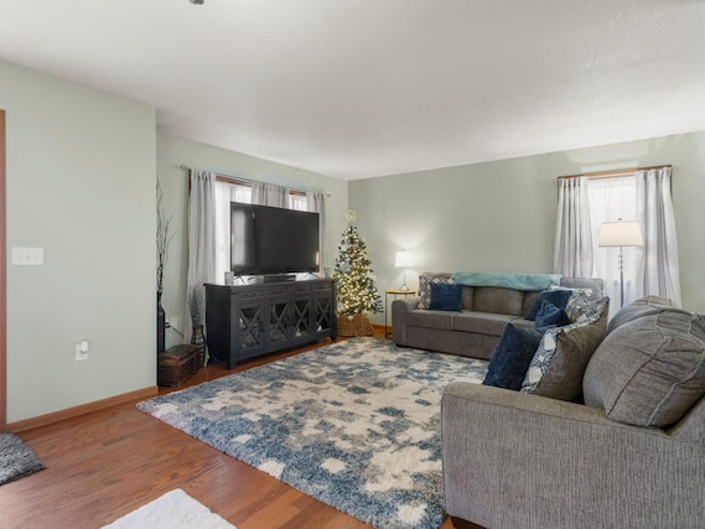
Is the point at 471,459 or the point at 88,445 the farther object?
the point at 88,445

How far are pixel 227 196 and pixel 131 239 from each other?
5.30 feet

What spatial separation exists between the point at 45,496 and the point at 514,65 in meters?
3.68

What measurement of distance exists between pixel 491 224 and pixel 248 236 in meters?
3.23

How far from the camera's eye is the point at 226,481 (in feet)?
6.37

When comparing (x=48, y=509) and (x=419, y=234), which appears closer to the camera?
(x=48, y=509)

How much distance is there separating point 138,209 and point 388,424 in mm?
2648

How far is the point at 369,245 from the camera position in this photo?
20.5ft

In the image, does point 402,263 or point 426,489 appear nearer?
point 426,489

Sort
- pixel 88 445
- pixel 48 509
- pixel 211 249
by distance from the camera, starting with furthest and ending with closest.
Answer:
pixel 211 249 > pixel 88 445 > pixel 48 509

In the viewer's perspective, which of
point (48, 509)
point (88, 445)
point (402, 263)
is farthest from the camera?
point (402, 263)

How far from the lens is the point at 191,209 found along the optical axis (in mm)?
4099

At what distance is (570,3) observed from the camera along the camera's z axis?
6.24 feet

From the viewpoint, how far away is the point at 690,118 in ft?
11.3

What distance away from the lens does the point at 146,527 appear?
1.59 m

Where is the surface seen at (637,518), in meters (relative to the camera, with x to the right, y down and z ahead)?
(0.90, 0.81, 1.17)

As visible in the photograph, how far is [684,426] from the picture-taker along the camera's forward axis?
1118 mm

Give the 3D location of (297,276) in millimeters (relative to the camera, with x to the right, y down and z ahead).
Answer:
(-802, 183, 5442)

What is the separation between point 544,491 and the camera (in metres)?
1.30

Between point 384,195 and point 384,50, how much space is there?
3749mm

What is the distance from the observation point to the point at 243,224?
4.35 metres

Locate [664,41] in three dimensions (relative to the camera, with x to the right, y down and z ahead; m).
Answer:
(1.89, -1.35, 2.23)

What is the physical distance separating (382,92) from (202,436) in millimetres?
2819
